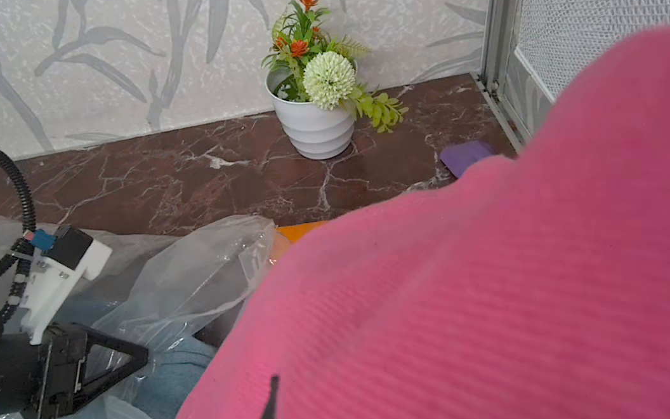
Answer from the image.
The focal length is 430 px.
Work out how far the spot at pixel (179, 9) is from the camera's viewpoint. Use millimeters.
615

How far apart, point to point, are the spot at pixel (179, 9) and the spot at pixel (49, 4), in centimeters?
18.5

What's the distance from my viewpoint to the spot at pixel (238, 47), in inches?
26.3

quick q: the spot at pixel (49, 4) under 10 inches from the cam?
Nope

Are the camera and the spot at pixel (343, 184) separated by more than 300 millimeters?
Yep

